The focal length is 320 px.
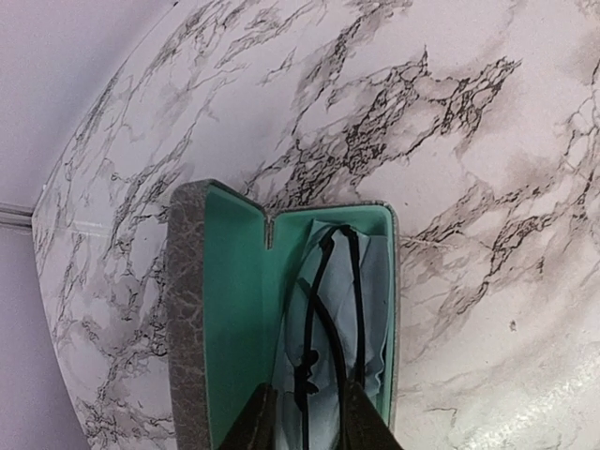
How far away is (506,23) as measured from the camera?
5.44 inches

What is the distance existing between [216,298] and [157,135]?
7.98 inches

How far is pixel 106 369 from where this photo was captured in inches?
9.92

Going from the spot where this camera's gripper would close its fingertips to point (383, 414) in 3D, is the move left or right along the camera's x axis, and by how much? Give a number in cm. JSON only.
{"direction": "right", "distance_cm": 3.7}

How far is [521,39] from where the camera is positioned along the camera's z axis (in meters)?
0.13

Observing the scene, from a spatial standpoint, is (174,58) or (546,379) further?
(174,58)

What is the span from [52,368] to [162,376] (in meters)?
0.27

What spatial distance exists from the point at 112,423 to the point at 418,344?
0.31 metres

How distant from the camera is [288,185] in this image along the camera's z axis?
18.7 centimetres

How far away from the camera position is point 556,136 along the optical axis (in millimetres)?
125

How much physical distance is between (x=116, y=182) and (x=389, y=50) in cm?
26.4

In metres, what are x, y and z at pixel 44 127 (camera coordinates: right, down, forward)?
(-0.378, -0.150, 0.333)

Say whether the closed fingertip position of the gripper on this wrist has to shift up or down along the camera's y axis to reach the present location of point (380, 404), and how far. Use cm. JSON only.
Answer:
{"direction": "down", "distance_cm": 3.2}

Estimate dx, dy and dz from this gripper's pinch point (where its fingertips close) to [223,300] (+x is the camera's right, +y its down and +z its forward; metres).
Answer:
(-0.032, -0.027, 0.023)

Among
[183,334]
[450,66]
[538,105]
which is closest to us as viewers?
[183,334]

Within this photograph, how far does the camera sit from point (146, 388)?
0.22 m

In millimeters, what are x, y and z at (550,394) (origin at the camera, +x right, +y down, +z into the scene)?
(123, 81, 111)

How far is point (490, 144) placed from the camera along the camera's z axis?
14.0cm

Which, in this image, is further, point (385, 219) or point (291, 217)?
point (291, 217)

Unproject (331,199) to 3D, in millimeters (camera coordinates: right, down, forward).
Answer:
(14, -18, 174)

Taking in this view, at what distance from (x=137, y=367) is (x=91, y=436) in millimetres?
176

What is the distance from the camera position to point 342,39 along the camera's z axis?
0.18 meters

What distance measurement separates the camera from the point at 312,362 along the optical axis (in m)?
0.15

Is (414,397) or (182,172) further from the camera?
(182,172)

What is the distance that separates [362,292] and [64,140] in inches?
18.36

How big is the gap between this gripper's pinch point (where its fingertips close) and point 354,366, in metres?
0.06

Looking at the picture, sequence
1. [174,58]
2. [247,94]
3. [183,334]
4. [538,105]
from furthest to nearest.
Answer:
1. [174,58]
2. [247,94]
3. [538,105]
4. [183,334]
